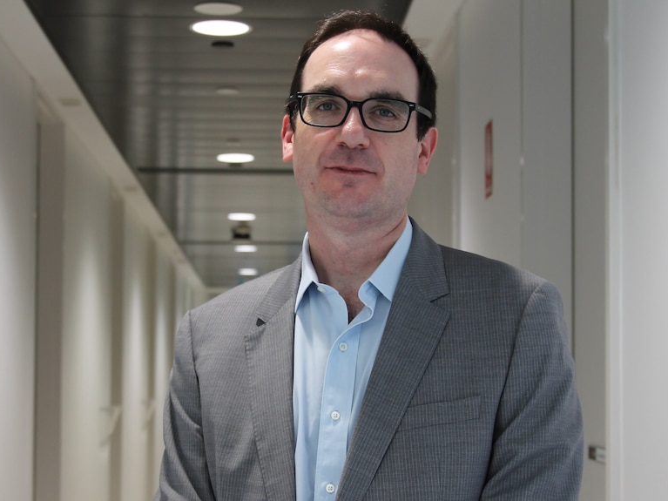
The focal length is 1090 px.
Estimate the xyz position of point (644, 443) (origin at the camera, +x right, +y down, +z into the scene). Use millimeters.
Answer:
(757, 472, 2649)

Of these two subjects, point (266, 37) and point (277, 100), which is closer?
point (266, 37)

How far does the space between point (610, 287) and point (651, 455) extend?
45cm

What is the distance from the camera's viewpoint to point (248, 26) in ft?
17.4

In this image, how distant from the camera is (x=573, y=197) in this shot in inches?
156

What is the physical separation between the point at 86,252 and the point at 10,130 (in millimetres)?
2812

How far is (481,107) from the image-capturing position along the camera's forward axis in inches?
185

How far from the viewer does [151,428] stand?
45.4ft

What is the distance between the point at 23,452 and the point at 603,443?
145 inches

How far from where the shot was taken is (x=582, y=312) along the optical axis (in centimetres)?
386

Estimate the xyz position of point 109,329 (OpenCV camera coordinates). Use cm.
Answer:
(-201, 71, 974)

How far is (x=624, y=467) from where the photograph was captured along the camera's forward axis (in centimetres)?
279

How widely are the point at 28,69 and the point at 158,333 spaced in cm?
863

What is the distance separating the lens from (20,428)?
6.09 metres

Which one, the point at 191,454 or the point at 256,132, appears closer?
the point at 191,454

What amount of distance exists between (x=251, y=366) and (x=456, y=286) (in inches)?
14.0

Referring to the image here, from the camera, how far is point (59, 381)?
7051mm

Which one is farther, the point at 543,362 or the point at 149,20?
the point at 149,20

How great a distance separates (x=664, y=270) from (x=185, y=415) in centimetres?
125

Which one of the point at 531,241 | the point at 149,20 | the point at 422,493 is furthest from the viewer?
the point at 149,20

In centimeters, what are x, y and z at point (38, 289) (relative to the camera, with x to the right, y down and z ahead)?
(-195, 26, 719)

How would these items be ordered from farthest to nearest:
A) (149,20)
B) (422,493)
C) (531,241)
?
(149,20) > (531,241) > (422,493)

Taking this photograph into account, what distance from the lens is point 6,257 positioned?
225 inches
